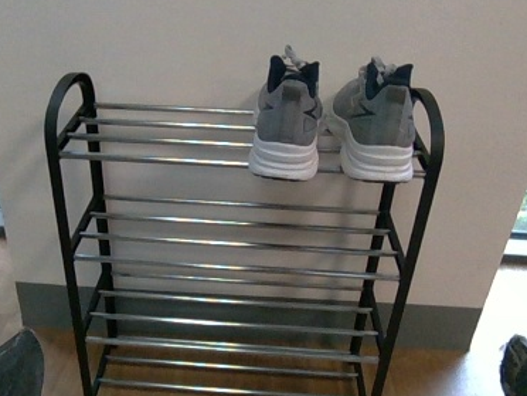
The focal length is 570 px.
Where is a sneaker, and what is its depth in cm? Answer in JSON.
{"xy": [291, 110], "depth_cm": 63.9}
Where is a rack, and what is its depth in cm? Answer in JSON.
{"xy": [288, 342], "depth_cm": 106.8}
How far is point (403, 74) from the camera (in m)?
0.653
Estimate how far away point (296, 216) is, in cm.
97.1
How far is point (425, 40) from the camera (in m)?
0.775
